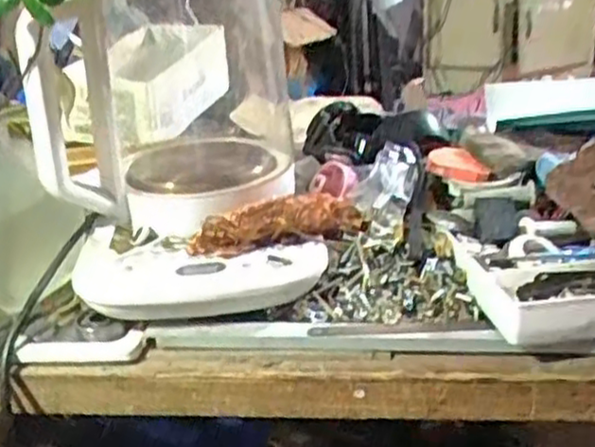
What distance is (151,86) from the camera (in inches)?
23.90

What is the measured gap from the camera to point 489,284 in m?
0.443

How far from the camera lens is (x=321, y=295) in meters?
0.477

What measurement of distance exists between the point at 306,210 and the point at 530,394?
0.184 meters

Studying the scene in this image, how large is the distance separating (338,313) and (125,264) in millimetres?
145

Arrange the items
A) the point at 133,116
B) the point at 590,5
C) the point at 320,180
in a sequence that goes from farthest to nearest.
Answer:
1. the point at 590,5
2. the point at 133,116
3. the point at 320,180

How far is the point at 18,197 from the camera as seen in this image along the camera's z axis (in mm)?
495

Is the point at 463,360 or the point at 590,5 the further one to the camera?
the point at 590,5

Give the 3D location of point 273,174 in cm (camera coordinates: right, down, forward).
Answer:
(-1.7, -3.5, 53.4)

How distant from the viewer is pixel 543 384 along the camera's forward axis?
0.416m

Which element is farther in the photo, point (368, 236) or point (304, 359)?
point (368, 236)

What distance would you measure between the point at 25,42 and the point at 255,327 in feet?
0.749

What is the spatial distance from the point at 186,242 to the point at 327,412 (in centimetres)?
15.0

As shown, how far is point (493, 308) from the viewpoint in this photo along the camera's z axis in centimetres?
43.3

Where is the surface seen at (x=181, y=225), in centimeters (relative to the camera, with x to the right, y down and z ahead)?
(-8.0, 0.2, 51.0)

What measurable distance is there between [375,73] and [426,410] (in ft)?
6.209

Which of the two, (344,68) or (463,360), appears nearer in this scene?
(463,360)

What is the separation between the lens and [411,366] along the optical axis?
43.1cm

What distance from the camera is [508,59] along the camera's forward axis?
2421mm

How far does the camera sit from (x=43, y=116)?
1.548ft

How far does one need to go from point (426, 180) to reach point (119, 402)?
0.862 feet

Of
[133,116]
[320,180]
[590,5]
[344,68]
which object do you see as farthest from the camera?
[590,5]

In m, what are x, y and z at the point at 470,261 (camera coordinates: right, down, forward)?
(0.109, 0.024, 0.470)
